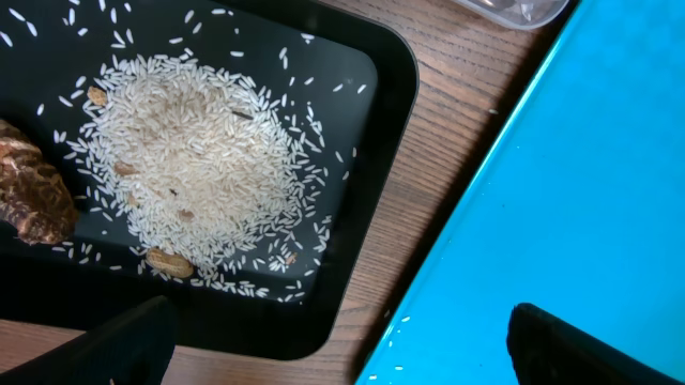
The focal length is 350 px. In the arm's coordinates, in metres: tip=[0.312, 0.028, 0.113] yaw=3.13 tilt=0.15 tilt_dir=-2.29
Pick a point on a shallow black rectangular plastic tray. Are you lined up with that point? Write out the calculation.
Shallow black rectangular plastic tray: pixel (62, 294)
Going straight down, the gripper lands at: (322, 184)
Offset right in the image ≈ -0.151 m
Offset up in the image ≈ -0.059 m
Image right, in the arm's axes = (cos(yaw), sin(yaw)) = (cos(3.13), sin(3.13)) = (-1.000, 0.012)
Image up, in the arm's axes = (-sin(yaw), cos(yaw)) = (-0.012, -1.000)
Move = offset right × image right + offset up × image up = -0.151 × (-1.000, 0.012) + (-0.059) × (-0.012, -1.000) = (0.152, 0.057) m
Goal = tip + move = (0.312, 0.028) + (0.152, 0.057) = (0.464, 0.085) m
Distance to move = √(0.152² + 0.057²) = 0.162 m
Lined up (within 0.02 m)? 0.162 ≥ 0.02, so no
